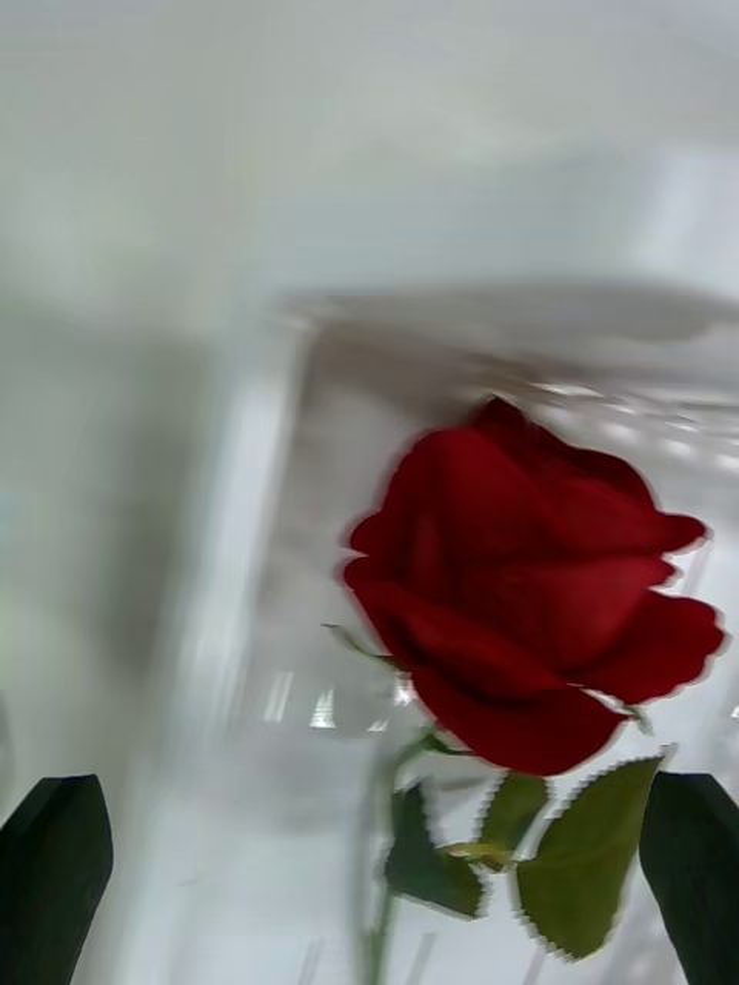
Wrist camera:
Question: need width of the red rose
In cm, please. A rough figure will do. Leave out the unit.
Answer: 7

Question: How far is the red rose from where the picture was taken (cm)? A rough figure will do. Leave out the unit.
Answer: 13

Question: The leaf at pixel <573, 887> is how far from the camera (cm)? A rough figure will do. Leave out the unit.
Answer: 14

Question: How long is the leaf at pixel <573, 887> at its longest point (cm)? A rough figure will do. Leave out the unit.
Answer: 4

